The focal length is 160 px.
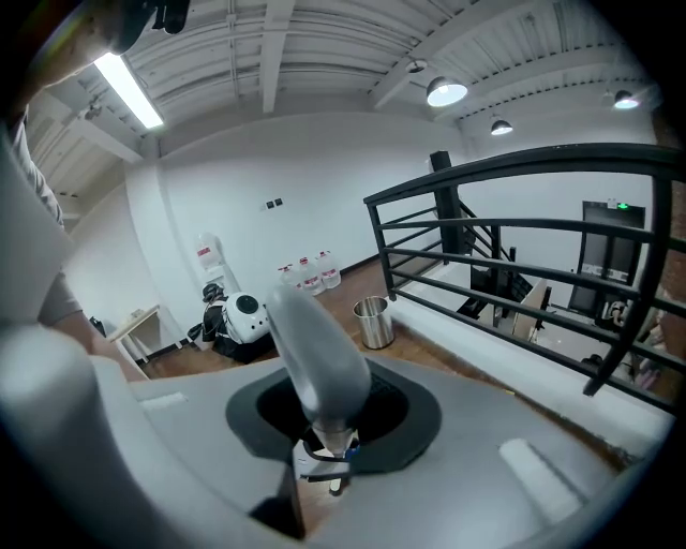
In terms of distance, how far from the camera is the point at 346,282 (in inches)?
92.23

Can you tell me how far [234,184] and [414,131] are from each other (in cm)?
351.2

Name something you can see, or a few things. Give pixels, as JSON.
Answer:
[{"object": "grey grip", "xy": [316, 353]}]

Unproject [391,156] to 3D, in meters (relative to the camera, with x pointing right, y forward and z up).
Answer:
(0.936, 2.500, 2.053)

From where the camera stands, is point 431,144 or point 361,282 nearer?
point 361,282

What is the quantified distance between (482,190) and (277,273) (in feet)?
19.657

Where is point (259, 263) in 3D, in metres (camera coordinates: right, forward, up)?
(-1.087, 2.069, 0.086)

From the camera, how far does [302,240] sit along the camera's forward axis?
7.310 feet

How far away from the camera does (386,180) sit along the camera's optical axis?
8.399 ft

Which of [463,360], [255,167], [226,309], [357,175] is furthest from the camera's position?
[357,175]

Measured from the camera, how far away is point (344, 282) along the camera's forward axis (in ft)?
7.755

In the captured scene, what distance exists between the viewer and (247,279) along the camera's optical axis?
204.1cm

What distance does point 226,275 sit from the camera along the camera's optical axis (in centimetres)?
177.0

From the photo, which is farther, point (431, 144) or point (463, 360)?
point (431, 144)

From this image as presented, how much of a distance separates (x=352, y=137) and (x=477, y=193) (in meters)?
4.080

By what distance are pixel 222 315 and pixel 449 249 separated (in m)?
2.359

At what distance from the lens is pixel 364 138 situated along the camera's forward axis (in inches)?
88.59

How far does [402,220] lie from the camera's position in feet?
4.177
